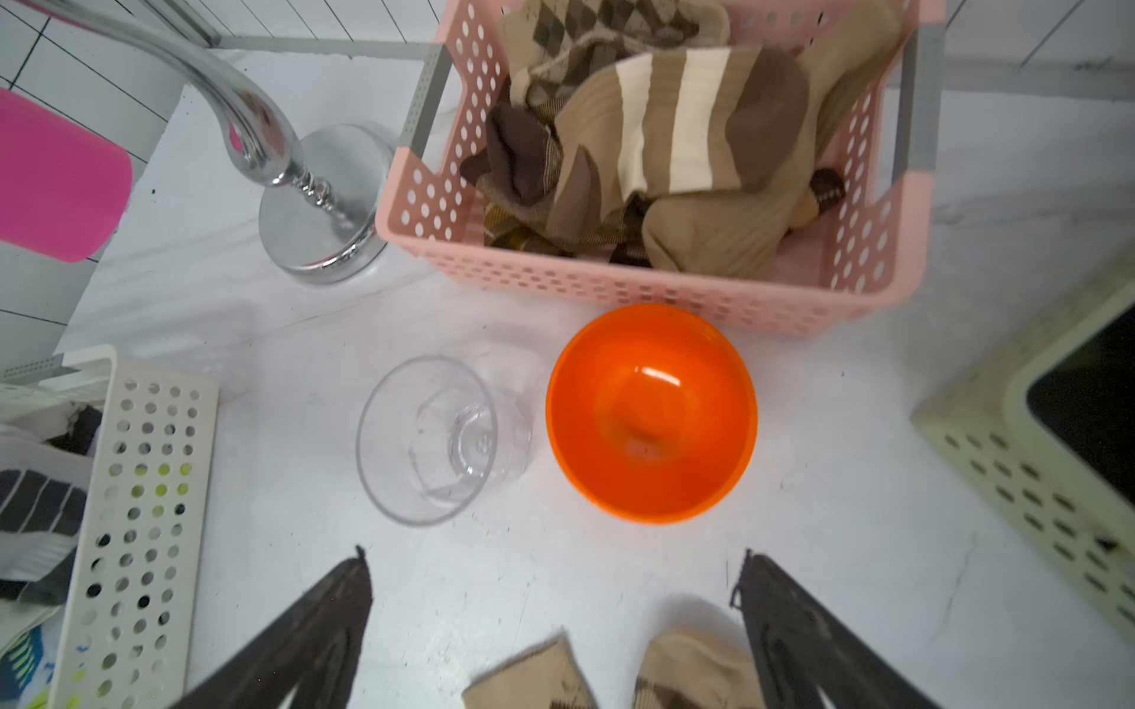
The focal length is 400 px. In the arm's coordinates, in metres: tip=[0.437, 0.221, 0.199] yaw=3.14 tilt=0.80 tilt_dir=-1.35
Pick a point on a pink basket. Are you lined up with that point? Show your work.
Pink basket: at (849, 267)
Spot straight below the gripper: (614, 525)
Offset right in the image ≈ 0.144 m
Offset up in the image ≈ 0.135 m
Image right, in the arm's axes = (cos(yaw), sin(yaw)) = (cos(3.14), sin(3.14)) = (-1.000, 0.002)
Image up, in the arm's axes = (-sin(yaw), cos(yaw)) = (-0.002, -1.000)
Move = offset right × image right + offset up × image up = 0.144 × (-1.000, 0.002) + 0.135 × (-0.002, -1.000) = (-0.144, -0.135) m
Target = tip + move = (0.437, 0.221) + (-0.144, -0.135) = (0.293, 0.086) m
Distance to move = √((-0.144)² + (-0.135)²) = 0.197 m
Lined up (within 0.02 m)? 0.197 ≥ 0.02, so no
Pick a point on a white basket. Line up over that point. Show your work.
White basket: at (124, 646)
Spot straight below the gripper: (614, 525)
Offset right in the image ≈ -0.345 m
Offset up in the image ≈ -0.080 m
Image right, in the arm's axes = (cos(yaw), sin(yaw)) = (cos(3.14), sin(3.14)) = (-1.000, 0.002)
Image up, in the arm's axes = (-sin(yaw), cos(yaw)) = (-0.002, -1.000)
Move = offset right × image right + offset up × image up = -0.345 × (-1.000, 0.002) + (-0.080) × (-0.002, -1.000) = (0.345, 0.079) m
Target = tip + move = (0.437, 0.221) + (0.345, 0.079) = (0.782, 0.300) m
Distance to move = √(0.345² + 0.079²) = 0.354 m
Lined up already (within 0.02 m)? 0.354 ≥ 0.02, so no
